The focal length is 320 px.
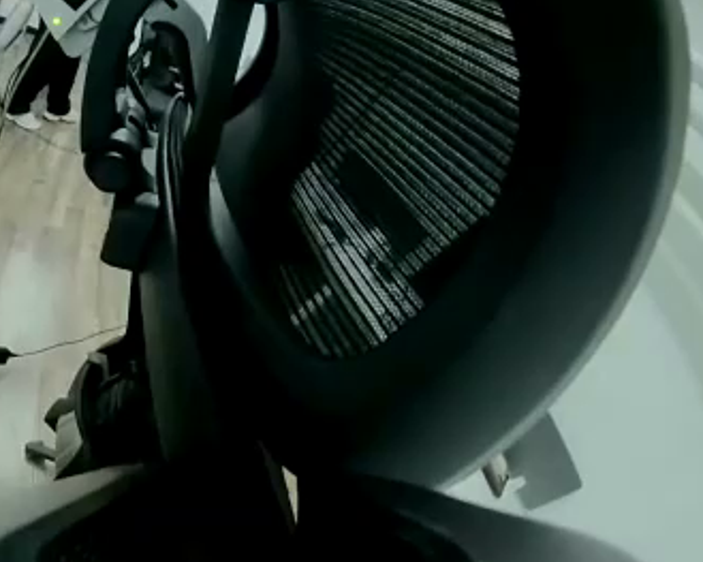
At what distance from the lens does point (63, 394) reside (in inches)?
28.33

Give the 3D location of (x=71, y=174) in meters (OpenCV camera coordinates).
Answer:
(-1.518, -0.684, 1.348)

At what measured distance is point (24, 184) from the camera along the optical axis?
103.9 centimetres

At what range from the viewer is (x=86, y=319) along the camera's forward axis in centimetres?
95.7

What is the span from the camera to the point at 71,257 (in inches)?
41.56

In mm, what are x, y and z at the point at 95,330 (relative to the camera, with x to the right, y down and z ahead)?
(-963, 177, 961)

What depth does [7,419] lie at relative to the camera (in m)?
0.52

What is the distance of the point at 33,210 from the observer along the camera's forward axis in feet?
3.31

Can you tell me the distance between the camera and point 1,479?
418 millimetres

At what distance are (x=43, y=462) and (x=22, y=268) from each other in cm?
79.6

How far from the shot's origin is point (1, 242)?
31.32 inches

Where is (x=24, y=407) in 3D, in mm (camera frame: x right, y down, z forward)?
(-952, 380, 588)

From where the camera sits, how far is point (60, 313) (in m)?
0.87
